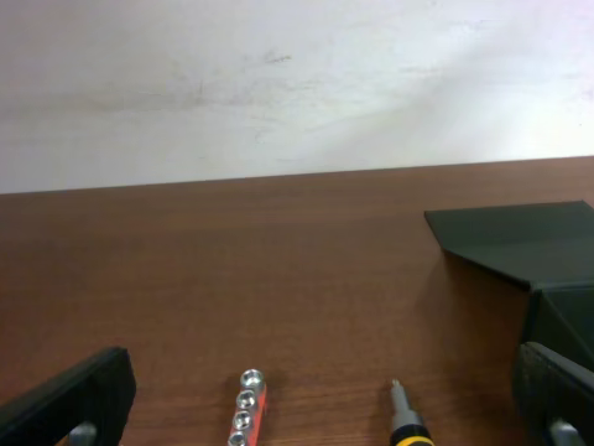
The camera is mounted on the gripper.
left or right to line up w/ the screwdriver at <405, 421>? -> Right
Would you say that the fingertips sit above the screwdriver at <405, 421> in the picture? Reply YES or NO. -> YES
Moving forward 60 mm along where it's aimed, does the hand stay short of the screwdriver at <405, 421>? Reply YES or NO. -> YES
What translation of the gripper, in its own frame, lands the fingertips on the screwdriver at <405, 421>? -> 48 mm right, 141 mm down, 93 mm forward
